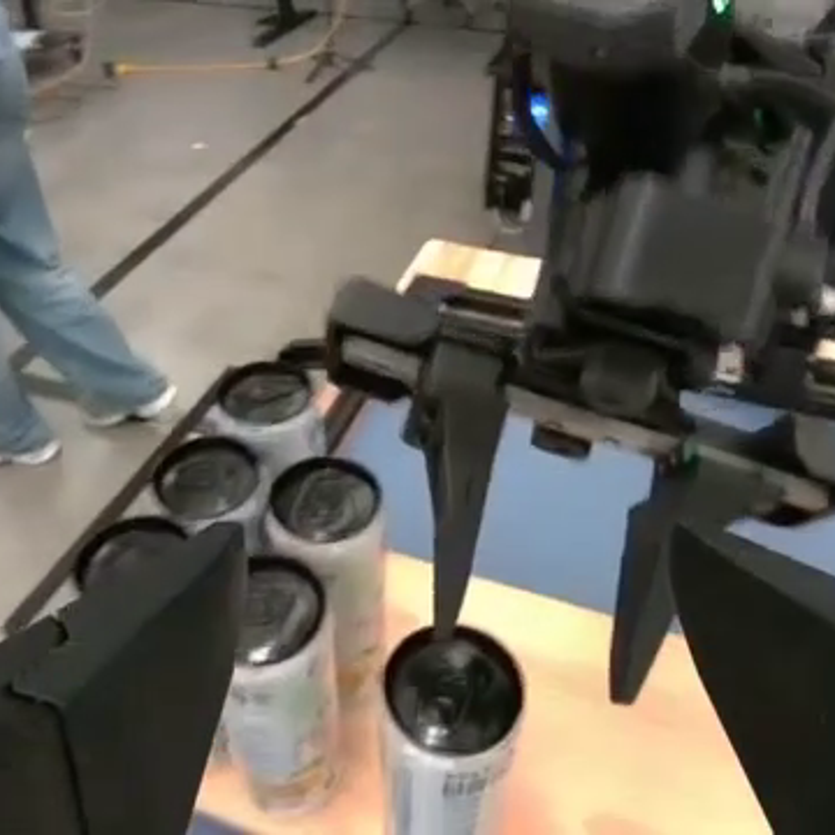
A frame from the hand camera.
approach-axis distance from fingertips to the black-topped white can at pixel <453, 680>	0.151 m
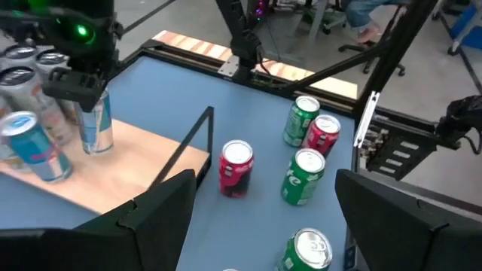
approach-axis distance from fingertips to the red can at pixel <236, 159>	0.298 m
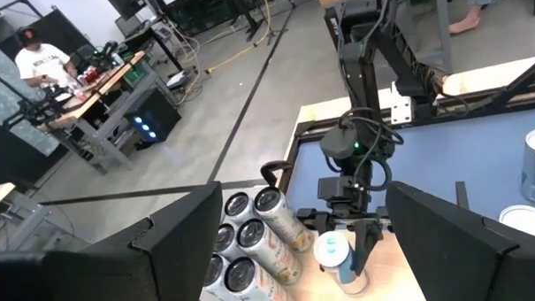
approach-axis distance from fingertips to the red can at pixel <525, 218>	0.227 m
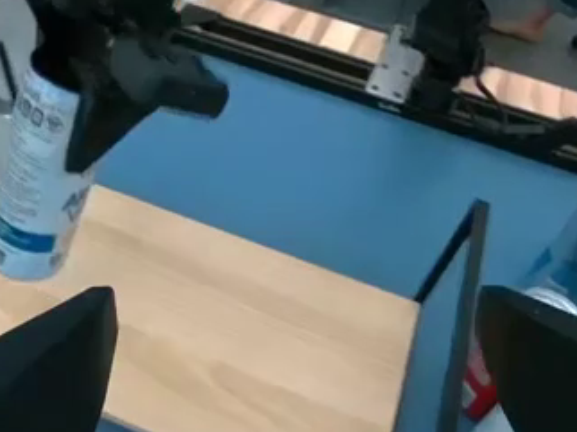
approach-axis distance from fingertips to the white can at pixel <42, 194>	0.262 m
